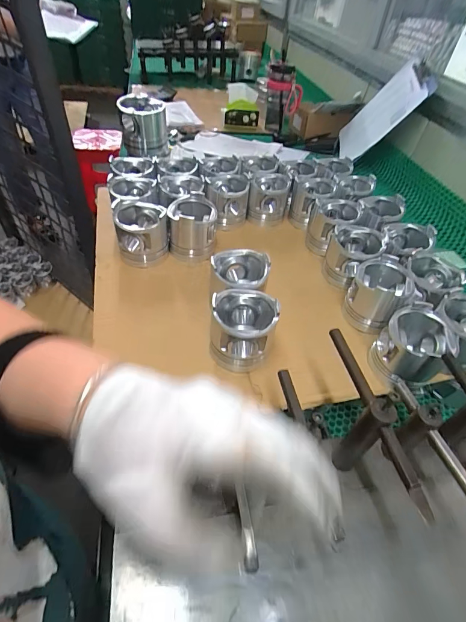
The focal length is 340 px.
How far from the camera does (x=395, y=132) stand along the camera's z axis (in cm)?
108.3

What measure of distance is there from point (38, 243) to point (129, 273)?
133.6cm

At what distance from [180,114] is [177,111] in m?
0.025

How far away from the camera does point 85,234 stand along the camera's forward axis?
48.14 inches

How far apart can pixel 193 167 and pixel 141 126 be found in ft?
0.834

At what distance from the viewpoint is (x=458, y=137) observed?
40.34 inches

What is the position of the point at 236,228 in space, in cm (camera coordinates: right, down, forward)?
(0.8, -16.8, 68.7)

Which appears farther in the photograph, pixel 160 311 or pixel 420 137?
pixel 420 137

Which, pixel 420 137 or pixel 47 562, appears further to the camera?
pixel 420 137

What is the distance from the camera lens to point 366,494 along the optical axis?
13.19 inches

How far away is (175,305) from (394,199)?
46.0cm

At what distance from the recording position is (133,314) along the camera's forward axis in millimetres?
563

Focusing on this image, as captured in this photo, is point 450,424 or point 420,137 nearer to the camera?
point 450,424

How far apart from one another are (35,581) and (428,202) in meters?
1.200

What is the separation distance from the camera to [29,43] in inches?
28.89

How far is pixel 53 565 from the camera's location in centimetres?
20.7

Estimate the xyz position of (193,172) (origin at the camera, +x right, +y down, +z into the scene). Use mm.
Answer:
(-80, -280, 679)

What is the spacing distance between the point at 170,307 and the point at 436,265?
0.442 meters

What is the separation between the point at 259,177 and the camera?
28.03 inches

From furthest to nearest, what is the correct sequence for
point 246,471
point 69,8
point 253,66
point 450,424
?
point 253,66
point 69,8
point 450,424
point 246,471

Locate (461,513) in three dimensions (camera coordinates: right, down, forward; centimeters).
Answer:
(22.5, 19.9, 33.1)

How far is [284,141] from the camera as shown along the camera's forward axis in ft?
4.171

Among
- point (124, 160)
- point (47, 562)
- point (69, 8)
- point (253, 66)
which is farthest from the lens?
point (253, 66)
